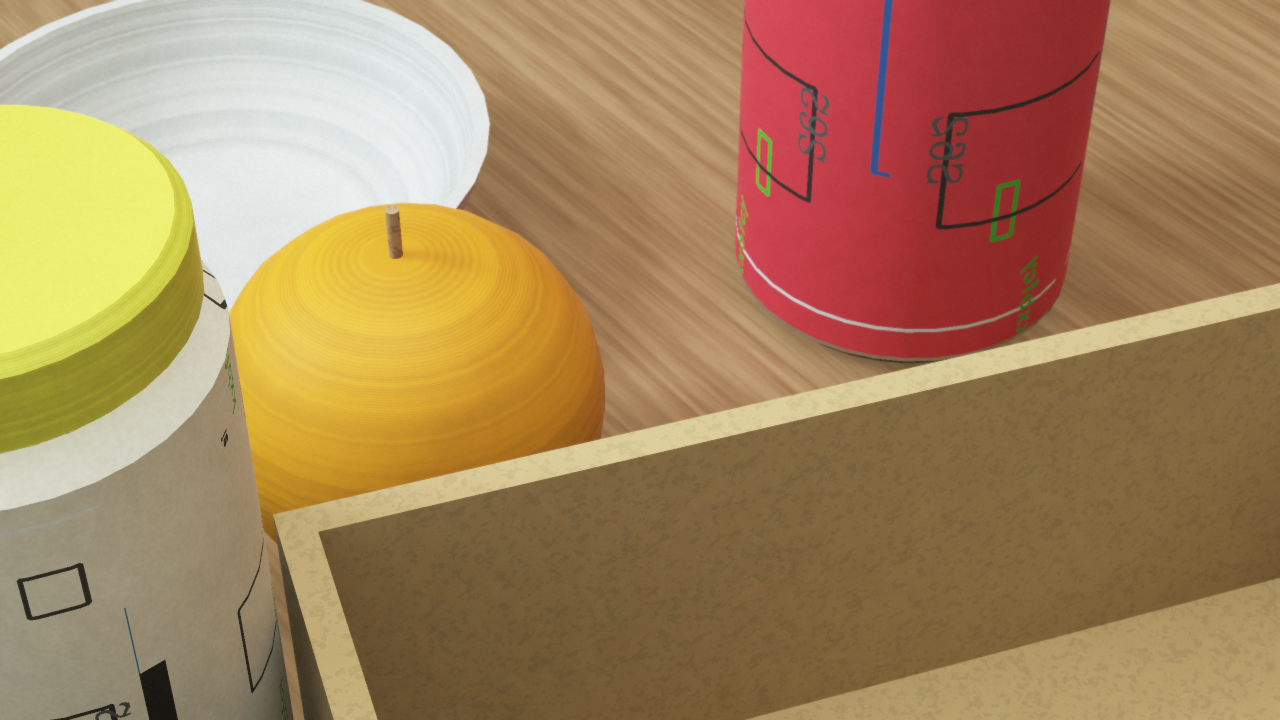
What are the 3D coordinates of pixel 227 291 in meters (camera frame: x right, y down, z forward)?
(-0.091, -0.015, 0.492)

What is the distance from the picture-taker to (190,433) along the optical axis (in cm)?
28.0

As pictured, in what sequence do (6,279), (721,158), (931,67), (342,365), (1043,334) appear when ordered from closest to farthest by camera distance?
(6,279)
(342,365)
(931,67)
(1043,334)
(721,158)

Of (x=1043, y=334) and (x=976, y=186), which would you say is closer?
(x=976, y=186)

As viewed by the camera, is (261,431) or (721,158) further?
(721,158)

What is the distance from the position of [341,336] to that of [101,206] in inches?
4.44

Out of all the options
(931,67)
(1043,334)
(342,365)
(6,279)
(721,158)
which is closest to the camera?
(6,279)

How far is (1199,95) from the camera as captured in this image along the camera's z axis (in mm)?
556

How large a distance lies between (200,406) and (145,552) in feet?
0.065

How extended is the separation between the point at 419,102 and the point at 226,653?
23.4cm

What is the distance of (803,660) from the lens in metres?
0.398

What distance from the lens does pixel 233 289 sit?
1.617 ft

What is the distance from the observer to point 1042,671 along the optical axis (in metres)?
0.412

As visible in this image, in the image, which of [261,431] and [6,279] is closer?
[6,279]

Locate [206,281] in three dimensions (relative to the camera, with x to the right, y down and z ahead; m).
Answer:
(-0.057, -0.010, 0.296)

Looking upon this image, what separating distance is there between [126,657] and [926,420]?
14.0 centimetres

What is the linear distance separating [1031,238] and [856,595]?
0.107 m

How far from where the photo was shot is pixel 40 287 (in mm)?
266

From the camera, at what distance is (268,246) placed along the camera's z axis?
1.655 feet

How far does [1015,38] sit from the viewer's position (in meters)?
0.424

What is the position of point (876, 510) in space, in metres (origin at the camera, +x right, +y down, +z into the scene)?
(0.040, 0.025, 0.378)

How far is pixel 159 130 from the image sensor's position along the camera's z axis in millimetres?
530
